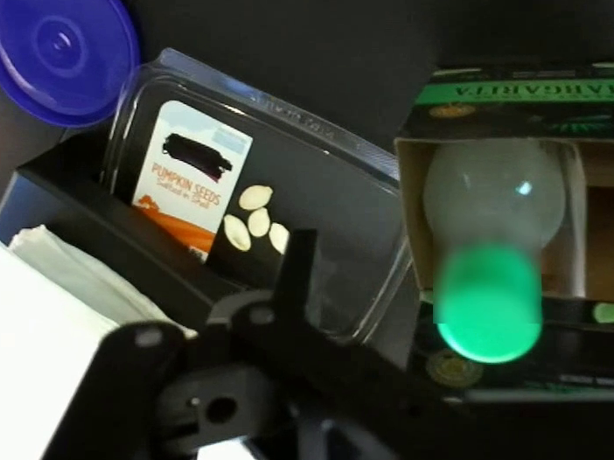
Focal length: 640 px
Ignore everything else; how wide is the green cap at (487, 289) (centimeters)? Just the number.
2.7

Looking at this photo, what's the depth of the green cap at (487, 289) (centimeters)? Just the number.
16.2

